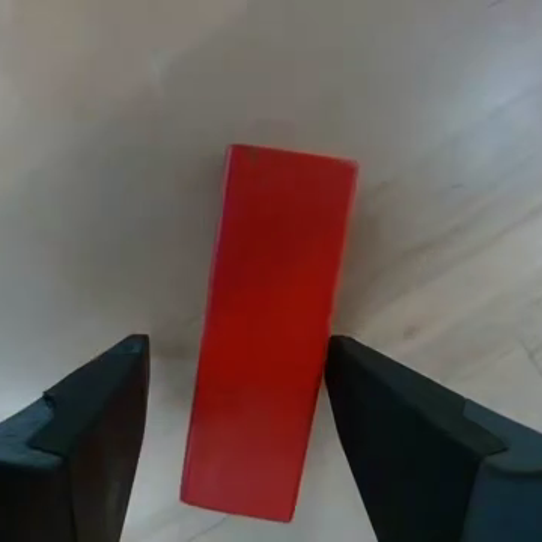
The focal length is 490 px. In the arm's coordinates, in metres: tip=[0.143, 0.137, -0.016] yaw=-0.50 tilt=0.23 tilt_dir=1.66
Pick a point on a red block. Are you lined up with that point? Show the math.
Red block: at (267, 325)
Where the gripper would land: (246, 360)
Error right in the image ~ 0.004 m
Error up in the image ~ 0.011 m
Image right, in the arm's axes = (cos(yaw), sin(yaw)) = (cos(-0.50), sin(-0.50)) = (0.878, -0.479)
Image up, in the arm's axes = (-sin(yaw), cos(yaw)) = (0.479, 0.878)
Move = error right * image right + error up * image up = 0.004 * (0.878, -0.479) + 0.011 * (0.479, 0.878) = (0.009, 0.008) m
New position = tip + move = (0.143, 0.137) + (0.009, 0.008) = (0.152, 0.145) m
Distance to move = sqrt(0.009**2 + 0.008**2) = 0.012 m
Lined up (within 0.02 m)? 0.012 < 0.02, so yes
